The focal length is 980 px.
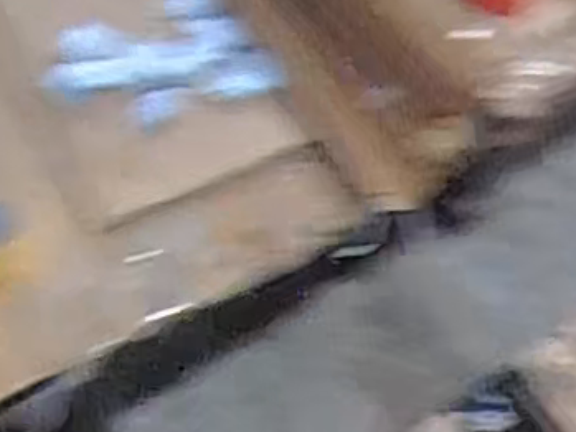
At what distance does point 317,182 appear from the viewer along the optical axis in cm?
134.9

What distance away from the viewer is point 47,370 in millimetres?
1236

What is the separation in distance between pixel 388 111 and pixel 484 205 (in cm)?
79.3

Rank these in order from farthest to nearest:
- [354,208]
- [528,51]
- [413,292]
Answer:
[413,292] > [528,51] > [354,208]

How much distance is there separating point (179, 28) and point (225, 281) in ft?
1.268

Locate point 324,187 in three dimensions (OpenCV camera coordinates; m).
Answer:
(0.049, -0.040, 1.351)

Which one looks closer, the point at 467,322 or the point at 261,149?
the point at 261,149

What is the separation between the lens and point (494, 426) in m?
1.413

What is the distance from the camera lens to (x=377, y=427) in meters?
2.049

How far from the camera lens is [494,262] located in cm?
217.5

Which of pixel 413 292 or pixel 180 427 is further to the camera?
pixel 413 292

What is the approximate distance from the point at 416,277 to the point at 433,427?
2.468ft

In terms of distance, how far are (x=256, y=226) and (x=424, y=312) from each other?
0.934 m

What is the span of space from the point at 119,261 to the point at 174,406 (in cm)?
68.2

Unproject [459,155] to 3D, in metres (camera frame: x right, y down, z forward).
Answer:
(0.238, -0.084, 1.383)

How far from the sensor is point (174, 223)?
1301 millimetres

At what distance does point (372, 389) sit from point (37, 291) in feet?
3.170

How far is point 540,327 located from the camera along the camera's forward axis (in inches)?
88.25

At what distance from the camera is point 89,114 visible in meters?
1.360

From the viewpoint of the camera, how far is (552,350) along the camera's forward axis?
4.713 feet

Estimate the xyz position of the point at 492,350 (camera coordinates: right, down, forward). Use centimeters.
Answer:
(44.4, 29.2, 218.0)

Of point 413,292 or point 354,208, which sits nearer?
point 354,208

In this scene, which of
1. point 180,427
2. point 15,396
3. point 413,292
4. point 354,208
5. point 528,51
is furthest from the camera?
point 413,292
